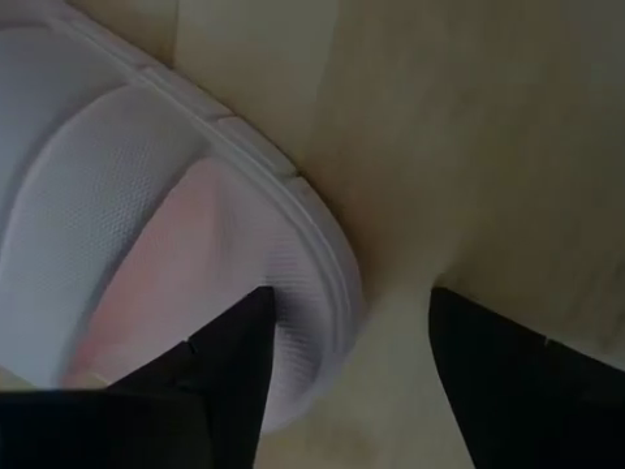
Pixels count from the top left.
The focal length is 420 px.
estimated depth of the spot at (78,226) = 9.6 cm
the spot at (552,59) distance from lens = 8.5 cm
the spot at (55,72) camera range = 10.3 cm
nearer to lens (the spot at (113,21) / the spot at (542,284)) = The spot at (542,284)
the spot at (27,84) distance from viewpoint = 10.1 cm
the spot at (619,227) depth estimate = 8.9 cm
